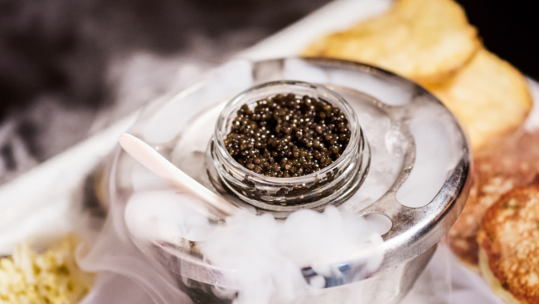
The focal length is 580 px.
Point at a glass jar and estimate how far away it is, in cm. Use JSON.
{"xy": [293, 187], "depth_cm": 21.0}
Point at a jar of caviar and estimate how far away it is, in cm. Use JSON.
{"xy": [304, 160], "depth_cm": 21.9}
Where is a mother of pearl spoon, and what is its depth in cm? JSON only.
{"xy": [172, 173], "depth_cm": 22.0}
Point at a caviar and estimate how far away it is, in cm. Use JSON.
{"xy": [288, 135], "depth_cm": 23.2}
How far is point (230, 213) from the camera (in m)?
0.219
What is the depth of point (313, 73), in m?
0.284
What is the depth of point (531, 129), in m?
0.310
